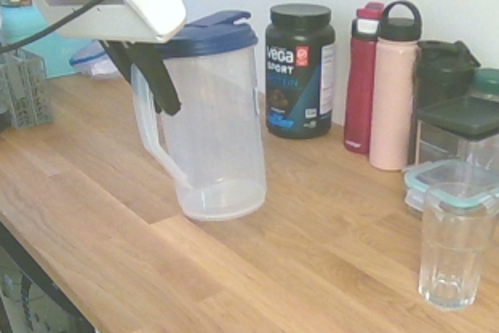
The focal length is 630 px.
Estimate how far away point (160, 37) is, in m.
0.543
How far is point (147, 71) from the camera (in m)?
0.624
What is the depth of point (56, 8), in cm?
62.2
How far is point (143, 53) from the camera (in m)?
0.612
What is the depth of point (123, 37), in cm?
58.1
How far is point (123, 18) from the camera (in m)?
0.555
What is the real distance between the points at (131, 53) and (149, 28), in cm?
8.1
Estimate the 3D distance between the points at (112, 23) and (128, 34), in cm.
1.9
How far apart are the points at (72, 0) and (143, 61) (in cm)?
8.3
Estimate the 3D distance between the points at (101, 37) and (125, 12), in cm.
7.6
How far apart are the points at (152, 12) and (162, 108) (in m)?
0.142
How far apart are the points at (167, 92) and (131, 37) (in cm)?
8.9
